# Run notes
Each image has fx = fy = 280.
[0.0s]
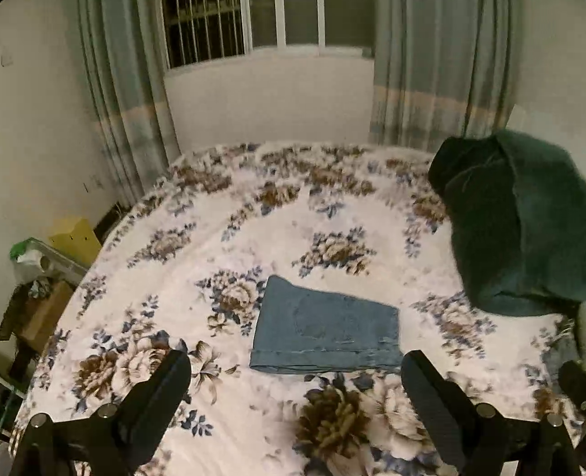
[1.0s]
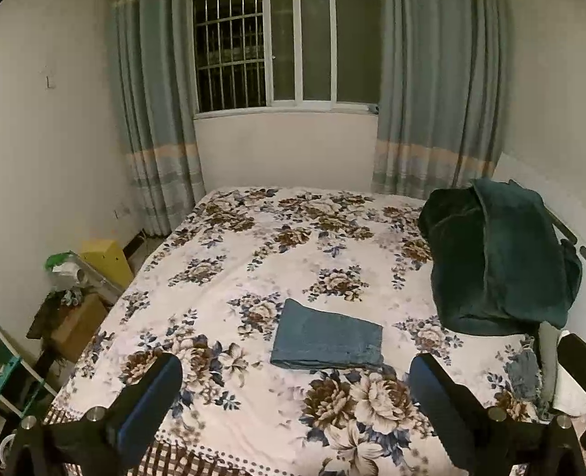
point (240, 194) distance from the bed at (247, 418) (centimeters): 112.3
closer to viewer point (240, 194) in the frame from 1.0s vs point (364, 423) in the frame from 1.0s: point (364, 423) in the frame from 1.0s
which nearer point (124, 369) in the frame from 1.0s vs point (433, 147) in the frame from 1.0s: point (124, 369) in the frame from 1.0s
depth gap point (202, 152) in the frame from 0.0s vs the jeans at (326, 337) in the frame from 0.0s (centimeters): 75.9
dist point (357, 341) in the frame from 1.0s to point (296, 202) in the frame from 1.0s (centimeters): 80.1
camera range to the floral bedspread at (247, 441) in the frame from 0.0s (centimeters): 33.3
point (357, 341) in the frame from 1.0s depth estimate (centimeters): 61.7
